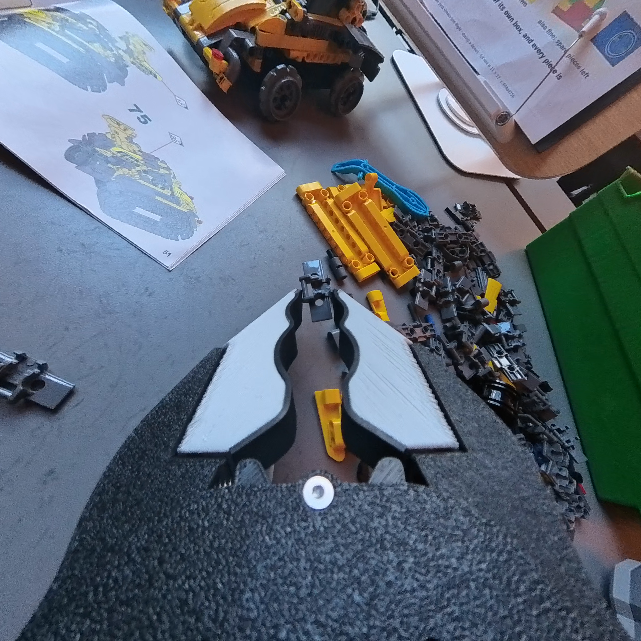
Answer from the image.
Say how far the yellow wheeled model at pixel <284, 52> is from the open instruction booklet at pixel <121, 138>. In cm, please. 15.1 centimetres.
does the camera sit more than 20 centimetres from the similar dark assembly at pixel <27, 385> Nope.
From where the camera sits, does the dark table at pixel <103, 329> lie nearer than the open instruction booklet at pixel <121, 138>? Yep.
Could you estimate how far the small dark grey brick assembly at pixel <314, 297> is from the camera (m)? 0.148 metres.
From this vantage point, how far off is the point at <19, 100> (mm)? 142 millimetres.
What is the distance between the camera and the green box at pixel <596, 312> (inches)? 9.6 inches.
